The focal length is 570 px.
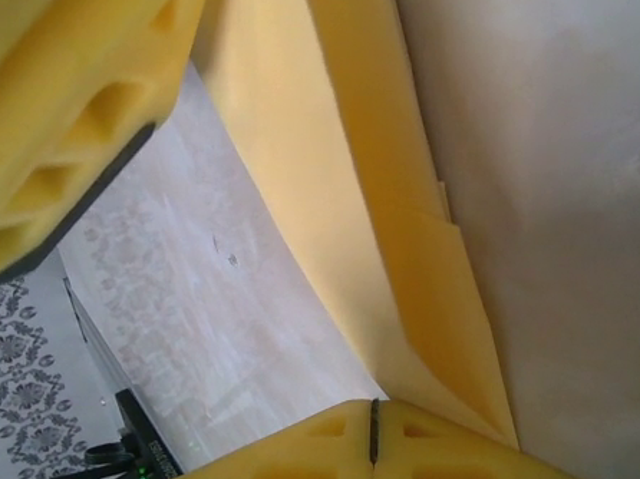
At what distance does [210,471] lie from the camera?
7.1 cm

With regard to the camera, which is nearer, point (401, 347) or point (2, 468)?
point (401, 347)

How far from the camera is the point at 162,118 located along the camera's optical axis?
0.258 ft

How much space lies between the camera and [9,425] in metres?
0.62

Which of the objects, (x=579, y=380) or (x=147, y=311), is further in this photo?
(x=147, y=311)

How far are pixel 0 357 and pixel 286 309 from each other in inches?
22.73

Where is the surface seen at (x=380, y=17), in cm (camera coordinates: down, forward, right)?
(-2.4, 6.0, 0.7)

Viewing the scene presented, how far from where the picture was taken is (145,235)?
21.3 cm

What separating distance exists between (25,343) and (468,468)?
628mm

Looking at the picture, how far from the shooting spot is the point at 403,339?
7.6cm

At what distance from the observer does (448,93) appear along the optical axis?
6.1 centimetres

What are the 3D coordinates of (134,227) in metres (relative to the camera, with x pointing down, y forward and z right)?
(-0.005, 0.226, -0.071)

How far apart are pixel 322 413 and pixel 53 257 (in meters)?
0.58

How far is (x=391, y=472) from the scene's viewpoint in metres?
0.07

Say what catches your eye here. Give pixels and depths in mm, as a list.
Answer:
- table [633,227]: 47 mm

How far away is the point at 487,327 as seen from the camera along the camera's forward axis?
0.07 meters

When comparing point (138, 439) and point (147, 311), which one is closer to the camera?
point (147, 311)

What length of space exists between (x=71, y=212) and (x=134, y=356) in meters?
0.28
